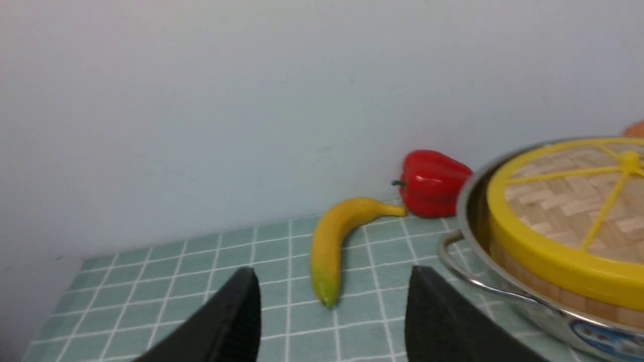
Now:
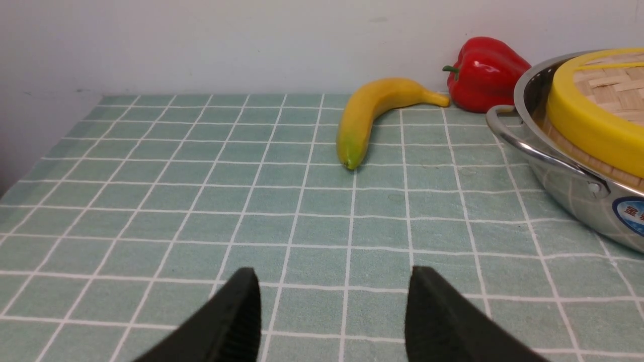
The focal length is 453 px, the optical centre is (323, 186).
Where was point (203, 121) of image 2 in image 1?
[182, 273]
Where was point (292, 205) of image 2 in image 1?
[280, 358]
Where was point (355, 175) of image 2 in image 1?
[334, 310]
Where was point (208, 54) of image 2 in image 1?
[177, 206]
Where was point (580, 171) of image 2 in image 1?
[532, 299]
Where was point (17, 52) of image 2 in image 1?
out of view
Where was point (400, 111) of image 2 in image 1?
[364, 228]
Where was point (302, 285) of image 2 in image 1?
out of view
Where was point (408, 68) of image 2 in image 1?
[364, 185]
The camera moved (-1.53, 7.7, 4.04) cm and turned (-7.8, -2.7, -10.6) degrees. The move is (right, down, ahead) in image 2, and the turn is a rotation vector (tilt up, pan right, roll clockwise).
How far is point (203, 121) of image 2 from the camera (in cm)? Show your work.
In image 1: (182, 273)
Lens distortion: small
Corrected for the turn = (182, 273) rotated by (7.8, 2.7, 10.6) degrees = (199, 185)
Disparity in y = 185 - 121 = 64 px
Pixels from centre = 185 - 186 = -1 px
Depth = (focal length * move down - pixels from centre * move ahead) / disparity = (453 * 7.7 - (-1) * 4.04) / 64 = (3488.1 - (-4.04)) / 64 = 3492.14 / 64 = 54.6 cm
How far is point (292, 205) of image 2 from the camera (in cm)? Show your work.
In image 1: (280, 358)
Lens distortion: small
Corrected for the turn = (280, 358) rotated by (7.8, 2.7, 10.6) degrees = (279, 282)
Disparity in y = 282 - 205 = 77 px
Pixels from centre = 282 - 186 = 96 px
Depth = (focal length * move down - pixels from centre * move ahead) / disparity = (453 * 7.7 - 96 * 4.04) / 77 = (3488.1 - 387.84) / 77 = 3100.26 / 77 = 40.3 cm
